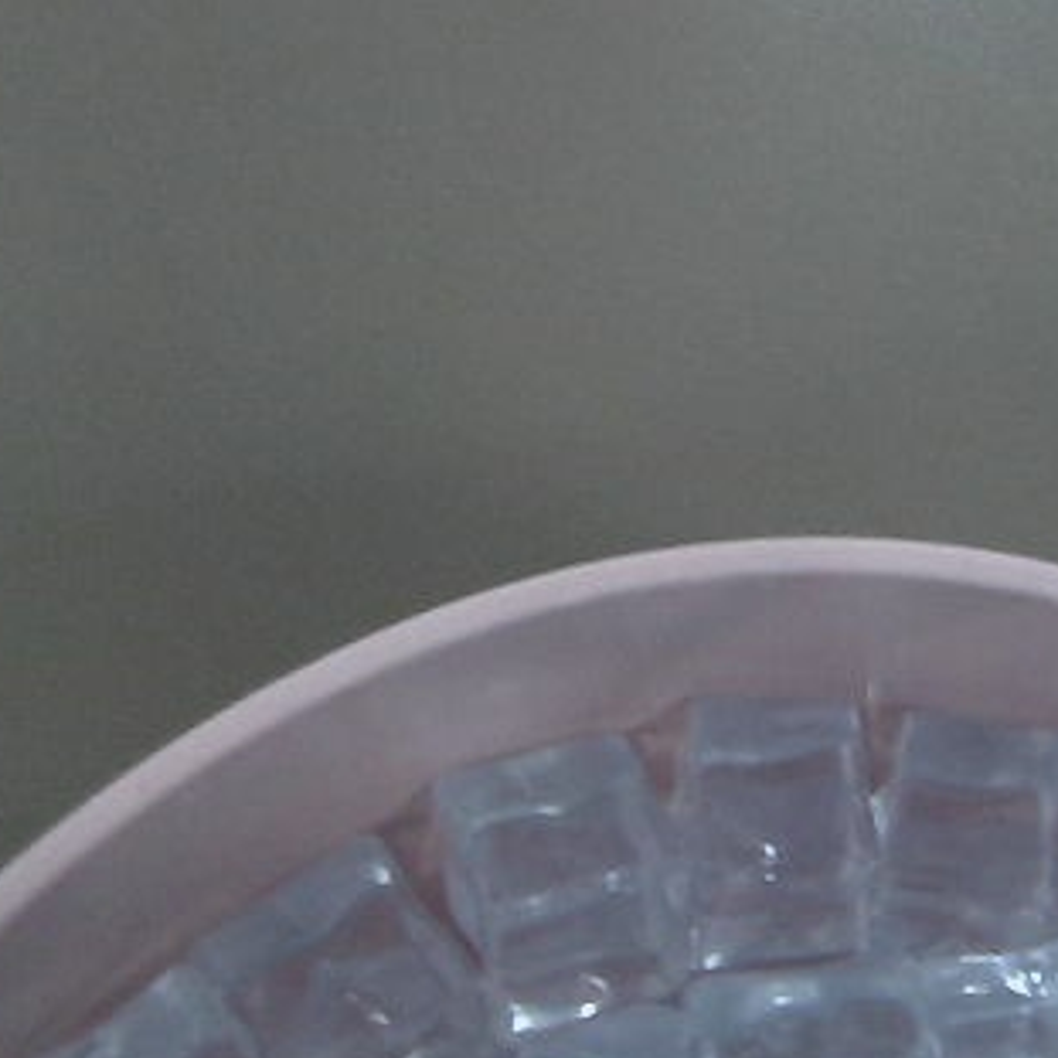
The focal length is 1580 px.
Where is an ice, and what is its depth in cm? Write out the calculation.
Location: (767, 865)
Endpoints: (762, 700), (788, 964)
Size in the image = sqrt((788 - 762)^2 + (964 - 700)^2) = 265 px
True size: about 2.8 cm
Distance = focal length * true size / size in the image = 1580 * 2.8 / 265 = 16.7 cm
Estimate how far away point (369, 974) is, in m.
0.159
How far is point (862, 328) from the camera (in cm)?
26.9
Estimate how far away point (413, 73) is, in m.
0.275
